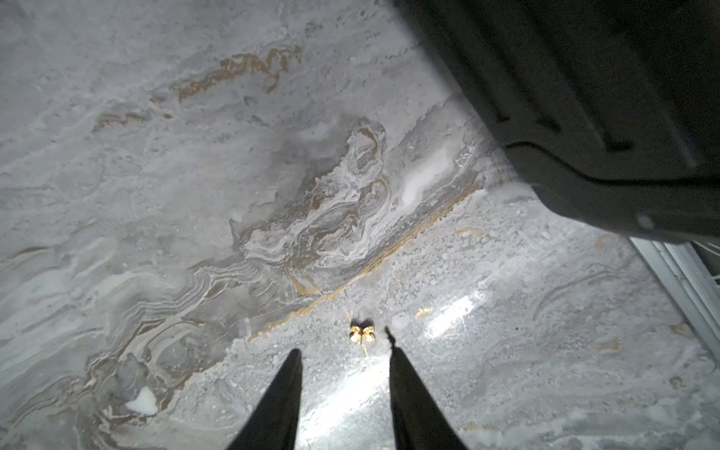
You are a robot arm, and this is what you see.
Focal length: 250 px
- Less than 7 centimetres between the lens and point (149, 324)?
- No
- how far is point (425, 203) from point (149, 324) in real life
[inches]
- 7.3 inches
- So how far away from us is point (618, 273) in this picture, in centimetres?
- That's 15.1 centimetres.
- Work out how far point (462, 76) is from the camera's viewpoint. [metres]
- Depth: 0.122 metres.
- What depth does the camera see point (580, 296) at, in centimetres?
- Somewhere near 15.3 centimetres.
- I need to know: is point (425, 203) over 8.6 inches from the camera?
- No
